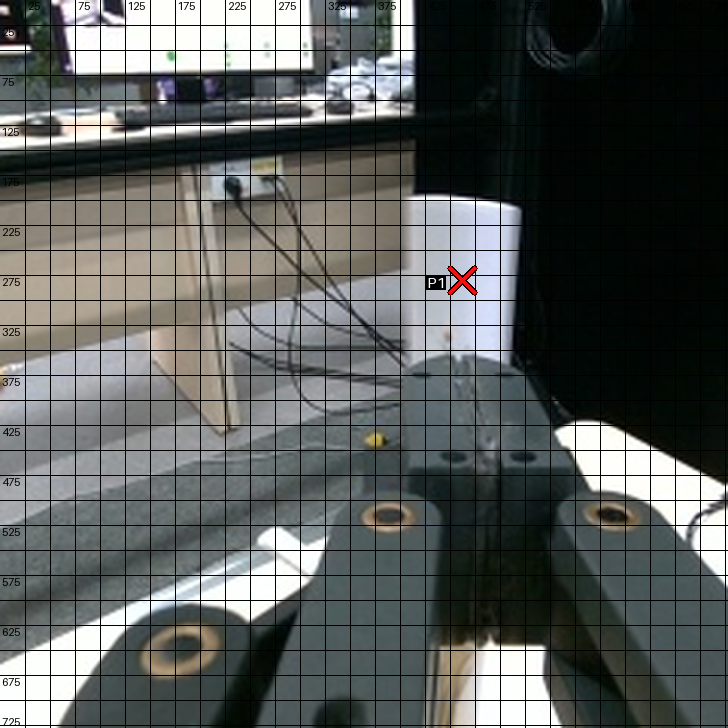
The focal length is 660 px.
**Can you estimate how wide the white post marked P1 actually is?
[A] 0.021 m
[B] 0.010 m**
[A] 0.021 m

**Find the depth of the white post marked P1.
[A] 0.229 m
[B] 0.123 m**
[B] 0.123 m

